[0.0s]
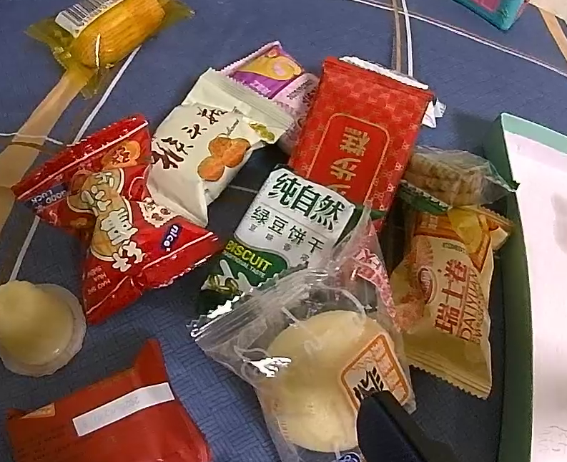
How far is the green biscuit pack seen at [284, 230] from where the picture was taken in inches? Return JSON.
{"estimate_in": 7.3}
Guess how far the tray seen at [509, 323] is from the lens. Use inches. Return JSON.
{"estimate_in": 8.3}
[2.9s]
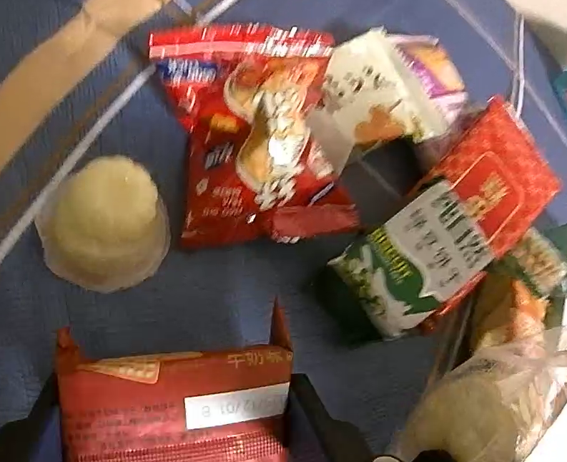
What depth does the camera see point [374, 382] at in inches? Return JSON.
{"estimate_in": 7.2}
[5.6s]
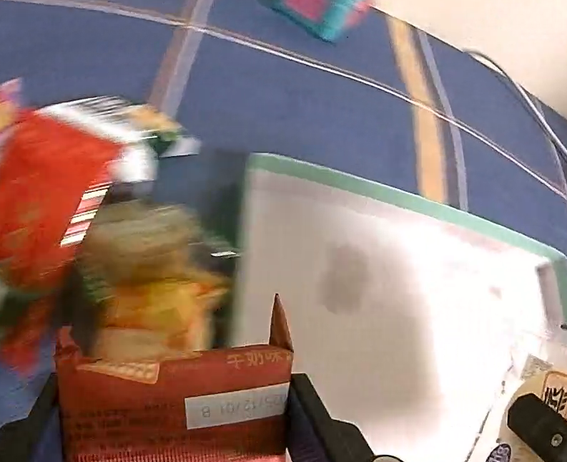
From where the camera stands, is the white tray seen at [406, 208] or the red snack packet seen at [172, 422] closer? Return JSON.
{"estimate": "red snack packet"}
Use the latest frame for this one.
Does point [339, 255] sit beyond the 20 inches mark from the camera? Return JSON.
{"estimate": false}
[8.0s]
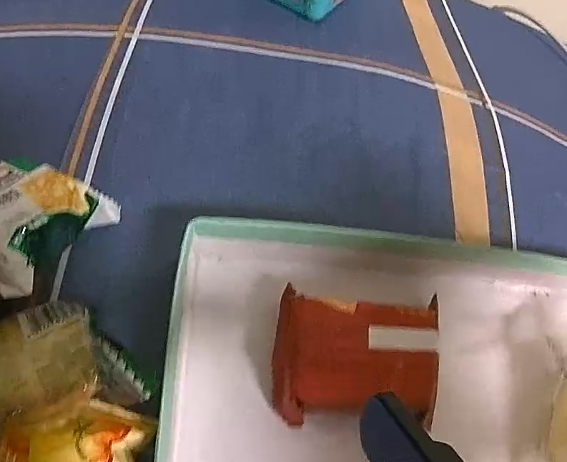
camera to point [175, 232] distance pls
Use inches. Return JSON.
{"estimate_in": 7.5}
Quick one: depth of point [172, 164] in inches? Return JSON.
{"estimate_in": 8.0}
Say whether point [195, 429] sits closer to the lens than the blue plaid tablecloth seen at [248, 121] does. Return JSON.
{"estimate": true}
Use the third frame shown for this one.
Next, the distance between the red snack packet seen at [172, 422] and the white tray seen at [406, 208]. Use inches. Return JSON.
{"estimate_in": 8.8}
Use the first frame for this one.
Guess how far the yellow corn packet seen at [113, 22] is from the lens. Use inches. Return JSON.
{"estimate_in": 10.1}
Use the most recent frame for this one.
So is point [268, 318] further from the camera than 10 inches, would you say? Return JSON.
{"estimate": false}
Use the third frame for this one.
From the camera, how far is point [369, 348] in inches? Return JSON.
{"estimate_in": 9.7}
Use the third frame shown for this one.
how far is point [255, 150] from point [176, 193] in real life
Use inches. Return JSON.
{"estimate_in": 2.5}
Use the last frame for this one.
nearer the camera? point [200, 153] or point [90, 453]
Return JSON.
{"estimate": "point [90, 453]"}
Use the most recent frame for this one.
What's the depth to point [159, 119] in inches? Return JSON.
{"estimate_in": 8.4}
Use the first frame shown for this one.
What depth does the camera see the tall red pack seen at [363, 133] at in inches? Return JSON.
{"estimate_in": 8.4}
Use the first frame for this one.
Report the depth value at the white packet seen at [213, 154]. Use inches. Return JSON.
{"estimate_in": 8.6}
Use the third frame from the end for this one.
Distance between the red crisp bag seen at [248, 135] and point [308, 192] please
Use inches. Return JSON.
{"estimate_in": 1.2}
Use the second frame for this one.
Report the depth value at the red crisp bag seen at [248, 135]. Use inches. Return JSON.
{"estimate_in": 6.0}
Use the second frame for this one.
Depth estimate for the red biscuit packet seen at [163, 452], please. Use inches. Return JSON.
{"estimate_in": 3.7}
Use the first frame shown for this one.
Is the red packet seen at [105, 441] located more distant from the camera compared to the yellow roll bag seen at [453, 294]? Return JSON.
{"estimate": false}
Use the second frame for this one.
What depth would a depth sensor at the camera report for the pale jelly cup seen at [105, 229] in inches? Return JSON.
{"estimate_in": 4.7}
